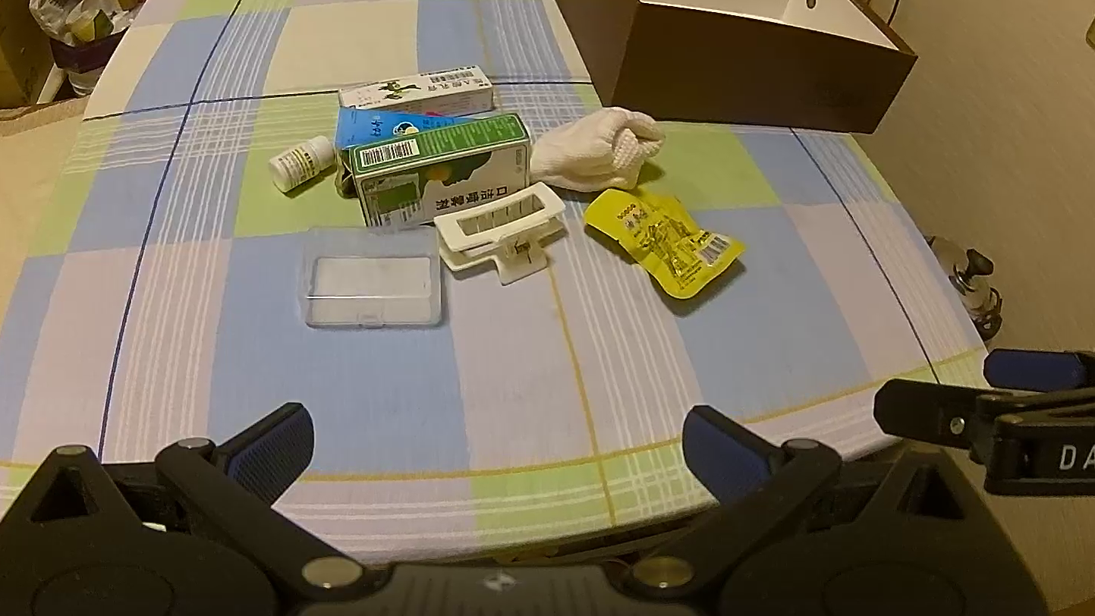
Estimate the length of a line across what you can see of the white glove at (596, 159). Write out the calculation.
Actual span: about 5.8 cm
Opposite edges: (596, 111), (596, 190)
Apparent span = 190 - 111 = 79 px
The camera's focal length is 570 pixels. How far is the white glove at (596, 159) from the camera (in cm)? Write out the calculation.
Depth = focal length * actual span / apparent span = 570 * 5.8 / 79 = 41.8 cm
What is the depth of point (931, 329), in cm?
37.8
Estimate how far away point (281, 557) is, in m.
0.06
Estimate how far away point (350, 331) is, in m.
0.34
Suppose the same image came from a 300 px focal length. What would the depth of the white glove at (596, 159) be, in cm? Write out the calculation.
Depth = focal length * actual span / apparent span = 300 * 5.8 / 79 = 22.0 cm
